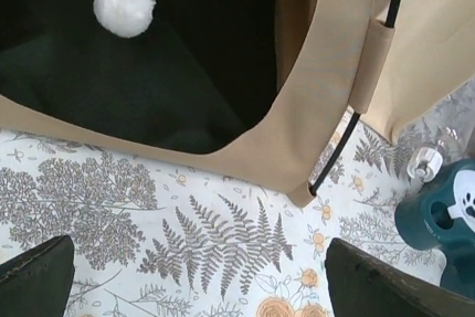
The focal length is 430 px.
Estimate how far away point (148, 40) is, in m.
0.453
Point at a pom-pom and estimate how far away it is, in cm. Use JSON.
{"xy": [124, 3], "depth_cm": 28.5}
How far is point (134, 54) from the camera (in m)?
0.441
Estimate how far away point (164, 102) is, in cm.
43.7
